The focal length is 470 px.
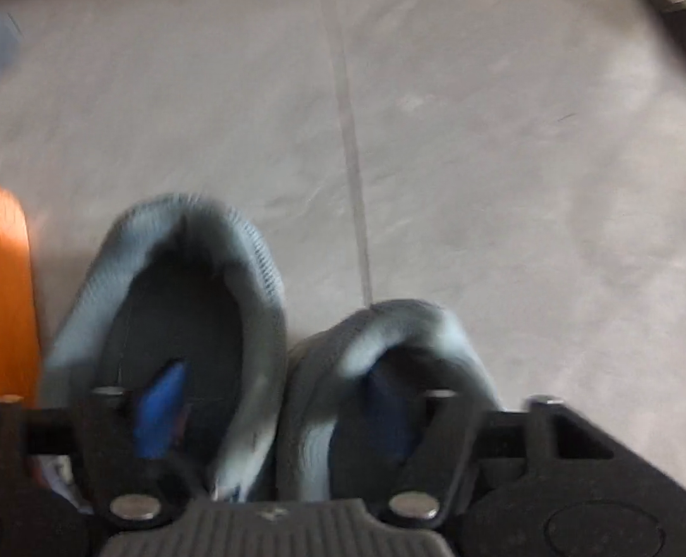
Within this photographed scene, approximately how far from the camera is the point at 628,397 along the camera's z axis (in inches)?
9.85

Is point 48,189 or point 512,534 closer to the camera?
point 512,534

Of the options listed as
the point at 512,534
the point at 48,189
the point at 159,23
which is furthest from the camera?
the point at 159,23

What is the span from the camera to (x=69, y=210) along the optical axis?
259 mm

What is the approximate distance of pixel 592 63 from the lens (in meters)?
0.42

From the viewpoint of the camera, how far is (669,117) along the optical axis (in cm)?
40.0

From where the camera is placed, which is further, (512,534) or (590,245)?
(590,245)

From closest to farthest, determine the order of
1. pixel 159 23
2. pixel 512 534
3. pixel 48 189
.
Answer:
pixel 512 534
pixel 48 189
pixel 159 23

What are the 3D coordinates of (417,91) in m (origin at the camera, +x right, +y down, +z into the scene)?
(0.061, -0.144, 0.346)

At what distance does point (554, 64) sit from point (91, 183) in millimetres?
423

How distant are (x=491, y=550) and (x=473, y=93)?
36.6 cm

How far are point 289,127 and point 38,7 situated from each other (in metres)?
0.35

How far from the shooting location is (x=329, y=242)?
0.27 metres

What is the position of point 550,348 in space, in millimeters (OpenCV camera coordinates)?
(123, 42, 259)

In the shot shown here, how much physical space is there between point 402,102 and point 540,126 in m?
0.12

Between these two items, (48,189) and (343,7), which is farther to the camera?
(343,7)

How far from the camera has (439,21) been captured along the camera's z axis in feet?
1.33

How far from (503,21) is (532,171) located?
0.22 metres

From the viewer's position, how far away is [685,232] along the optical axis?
0.32m

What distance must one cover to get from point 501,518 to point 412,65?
1.220ft

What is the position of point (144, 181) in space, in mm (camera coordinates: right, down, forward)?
(-124, -61, 274)

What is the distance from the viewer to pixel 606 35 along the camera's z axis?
46.1cm

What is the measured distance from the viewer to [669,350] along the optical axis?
0.27 m
